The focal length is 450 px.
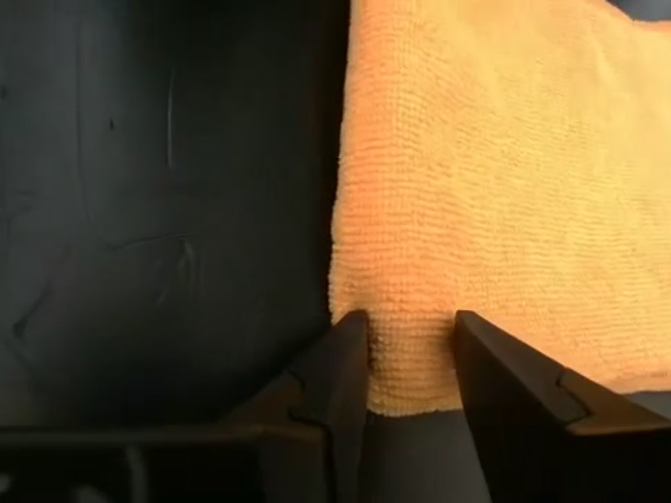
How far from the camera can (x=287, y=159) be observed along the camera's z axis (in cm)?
11.4

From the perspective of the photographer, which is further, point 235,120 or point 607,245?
point 607,245

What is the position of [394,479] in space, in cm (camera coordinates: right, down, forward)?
(1.4, 5.4, 10.4)

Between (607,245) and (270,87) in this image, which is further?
(607,245)

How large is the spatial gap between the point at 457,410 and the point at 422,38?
0.332 feet

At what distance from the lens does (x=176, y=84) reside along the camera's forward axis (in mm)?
108

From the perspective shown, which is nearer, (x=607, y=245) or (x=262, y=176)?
(x=262, y=176)

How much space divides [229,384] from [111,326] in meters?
0.025

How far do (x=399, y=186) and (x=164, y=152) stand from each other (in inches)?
2.13

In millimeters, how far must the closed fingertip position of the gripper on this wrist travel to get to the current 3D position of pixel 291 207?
43

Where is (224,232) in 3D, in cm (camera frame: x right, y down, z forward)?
(-2.5, -0.4, 10.3)

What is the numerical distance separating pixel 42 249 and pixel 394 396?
7.8 cm

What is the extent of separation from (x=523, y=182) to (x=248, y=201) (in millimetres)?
85

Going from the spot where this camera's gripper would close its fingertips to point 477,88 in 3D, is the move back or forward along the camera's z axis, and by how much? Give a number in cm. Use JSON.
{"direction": "forward", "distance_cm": 2.7}

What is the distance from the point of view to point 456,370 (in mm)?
101

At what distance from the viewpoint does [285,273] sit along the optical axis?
0.348 ft

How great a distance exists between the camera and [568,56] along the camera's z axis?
0.522 feet

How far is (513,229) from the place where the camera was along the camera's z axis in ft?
0.427

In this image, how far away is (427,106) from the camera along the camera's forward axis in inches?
4.80

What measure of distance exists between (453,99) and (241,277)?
0.257ft

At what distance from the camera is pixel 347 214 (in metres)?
0.111

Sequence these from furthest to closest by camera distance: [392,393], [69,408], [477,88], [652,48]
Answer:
[652,48] > [477,88] > [392,393] > [69,408]

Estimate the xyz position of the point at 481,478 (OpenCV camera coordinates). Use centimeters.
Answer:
(3.8, 5.9, 11.3)

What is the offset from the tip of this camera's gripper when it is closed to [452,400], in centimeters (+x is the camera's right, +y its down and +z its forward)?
(1.0, 1.6, 0.1)

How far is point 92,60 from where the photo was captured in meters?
0.101

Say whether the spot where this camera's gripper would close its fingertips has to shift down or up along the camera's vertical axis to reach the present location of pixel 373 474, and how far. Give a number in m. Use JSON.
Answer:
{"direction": "down", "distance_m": 0.031}

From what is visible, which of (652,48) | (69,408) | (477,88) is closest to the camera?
(69,408)
